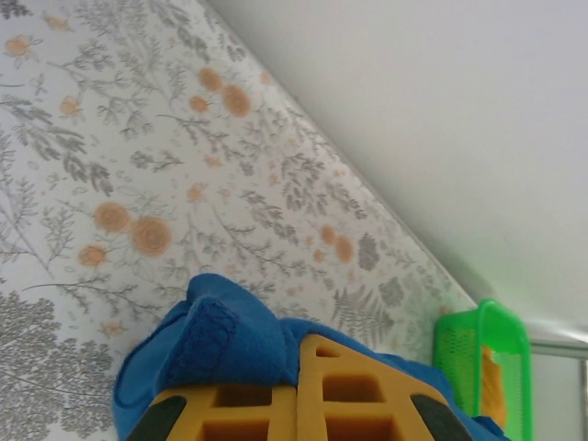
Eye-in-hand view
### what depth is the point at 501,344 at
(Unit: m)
Around 0.768 m

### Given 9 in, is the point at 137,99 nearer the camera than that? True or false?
False

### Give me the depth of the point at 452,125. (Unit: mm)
Around 494 mm

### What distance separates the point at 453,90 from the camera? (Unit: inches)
Around 17.8 in

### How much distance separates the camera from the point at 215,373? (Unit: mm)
Around 70 mm

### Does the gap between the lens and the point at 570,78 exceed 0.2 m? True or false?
True

